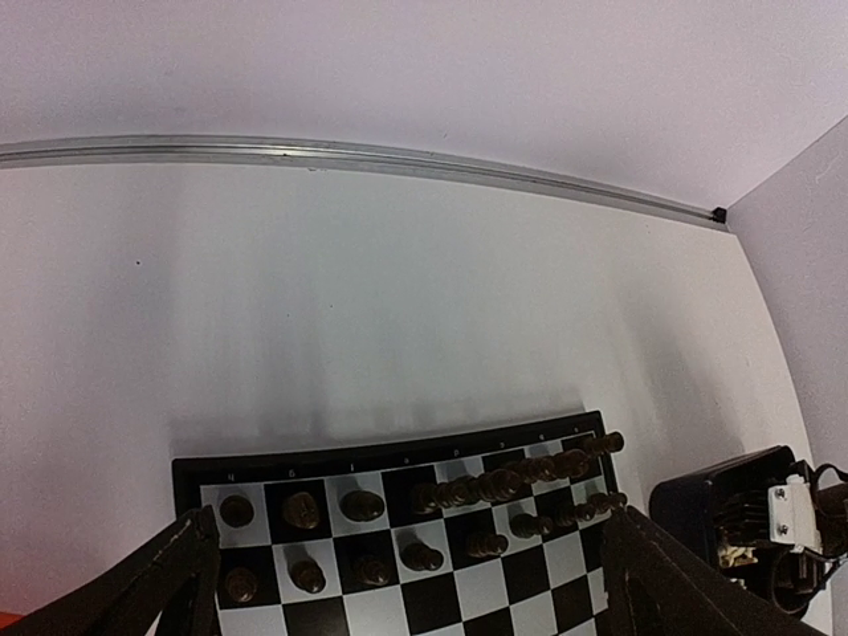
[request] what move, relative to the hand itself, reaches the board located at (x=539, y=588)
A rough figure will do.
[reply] 8 centimeters right, 17 centimeters down and 8 centimeters forward to reach the board located at (x=539, y=588).
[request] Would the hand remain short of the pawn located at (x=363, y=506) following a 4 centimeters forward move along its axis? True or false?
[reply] true
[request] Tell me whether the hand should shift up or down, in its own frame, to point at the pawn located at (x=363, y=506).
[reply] In the gripper frame, the vertical direction toward the pawn located at (x=363, y=506) is down.
